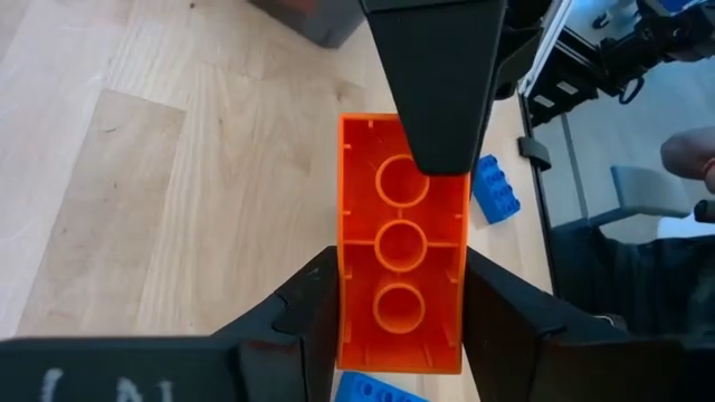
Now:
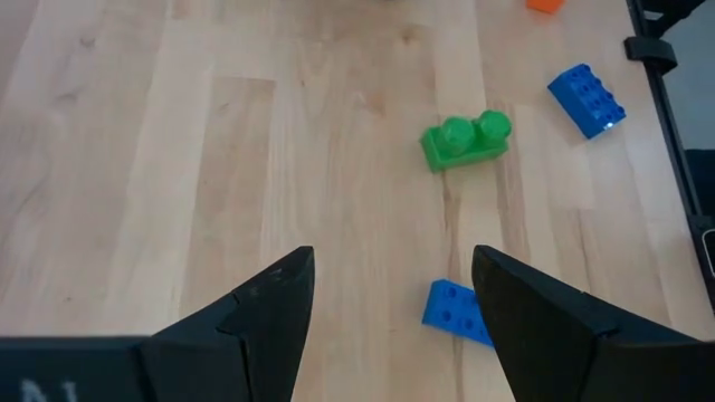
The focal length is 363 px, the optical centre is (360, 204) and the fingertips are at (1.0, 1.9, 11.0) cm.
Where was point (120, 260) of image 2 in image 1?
out of view
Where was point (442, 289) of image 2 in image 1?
[356, 386]
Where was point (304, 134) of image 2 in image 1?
[214, 182]
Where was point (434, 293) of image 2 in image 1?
[344, 390]
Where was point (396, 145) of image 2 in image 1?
[317, 209]
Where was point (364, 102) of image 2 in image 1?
[289, 155]
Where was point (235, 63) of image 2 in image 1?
[134, 78]
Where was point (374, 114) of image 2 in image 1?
[299, 171]
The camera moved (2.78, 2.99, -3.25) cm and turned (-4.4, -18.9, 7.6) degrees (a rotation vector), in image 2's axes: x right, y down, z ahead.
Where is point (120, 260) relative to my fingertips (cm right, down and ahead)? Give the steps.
In image 1: out of view, so can't triangulate
Depth ≈ 23.8 cm
Right of the camera ≈ -16.0 cm
Down from the camera ≈ 3.7 cm
Offset = (right, down, depth) − fingertips = (-16.0, 3.7, 23.8) − (1.0, 1.9, 11.0) = (-17.0, 1.8, 12.8) cm
If I closed now, would that point be between the fingertips? no
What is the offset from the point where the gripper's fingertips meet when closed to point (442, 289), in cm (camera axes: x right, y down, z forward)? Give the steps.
In image 1: (356, 386)
Lens distortion: small
With the camera's turn undone = (356, 386) rotated by (4.4, 18.9, -7.6) degrees = (501, 353)
Disparity in y = 353 − 289 = 64 px
Pixels from centre = 353 − 204 = 149 px
Depth = (focal length × move down − pixels from centre × move ahead) / disparity = (363 × 2.99 − 149 × (-3.25)) / 64 = (1085.37 − (-484.25)) / 64 = 1569.62 / 64 = 24.5 cm
Right of the camera = (x − centre x) × depth / focal length = (442 − 360) × 24.5 / 363 = 5.5 cm
Down from the camera = (y − centre y) × depth / focal length = (289 − 204) × 24.5 / 363 = 5.7 cm
Offset = (right, down, depth) − fingertips = (5.5, 5.7, 24.5) − (1.0, 1.9, 11.0) = (4.5, 3.8, 13.5) cm
If I closed now, would that point be between the fingertips? no
